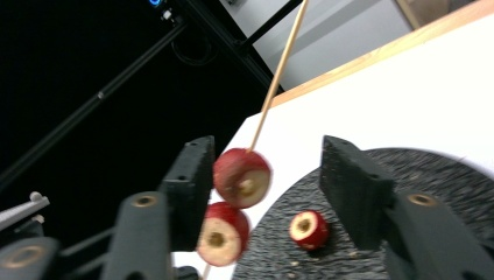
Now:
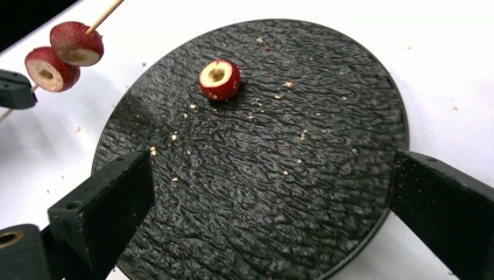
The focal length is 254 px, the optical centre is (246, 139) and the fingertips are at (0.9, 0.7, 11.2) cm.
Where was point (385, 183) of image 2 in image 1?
out of view
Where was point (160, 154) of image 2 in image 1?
out of view
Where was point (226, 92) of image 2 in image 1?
[318, 238]
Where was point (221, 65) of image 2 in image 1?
[305, 216]
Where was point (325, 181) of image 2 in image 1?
out of view
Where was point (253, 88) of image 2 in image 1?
[340, 224]
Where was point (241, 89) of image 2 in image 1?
[331, 229]
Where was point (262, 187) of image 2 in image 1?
out of view
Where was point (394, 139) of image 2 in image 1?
out of view
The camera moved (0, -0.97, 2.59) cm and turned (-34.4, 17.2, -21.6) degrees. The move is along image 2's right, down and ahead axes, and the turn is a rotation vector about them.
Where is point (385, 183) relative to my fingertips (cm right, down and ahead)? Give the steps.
In image 1: out of view, so can't triangulate
Estimated depth ~ 12.4 cm
Right of the camera = (x - centre x) * depth / focal length = (385 - 246) * 12.4 / 254 = 6.8 cm
Down from the camera = (y - centre y) * depth / focal length = (183 - 139) * 12.4 / 254 = 2.1 cm
Offset = (right, down, depth) - fingertips = (6.8, 2.1, 12.4) - (0.9, 0.7, 11.2) = (5.9, 1.4, 1.2) cm
Would closing now pinch that exact spot? no
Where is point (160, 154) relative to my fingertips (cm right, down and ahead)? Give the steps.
In image 1: out of view, so can't triangulate
Estimated depth ~ 18.6 cm
Right of the camera = (x - centre x) * depth / focal length = (160 - 246) * 18.6 / 254 = -6.3 cm
Down from the camera = (y - centre y) * depth / focal length = (154 - 139) * 18.6 / 254 = 1.1 cm
Offset = (right, down, depth) - fingertips = (-6.3, 1.1, 18.6) - (0.9, 0.7, 11.2) = (-7.2, 0.4, 7.4) cm
Would closing now pinch that exact spot? no
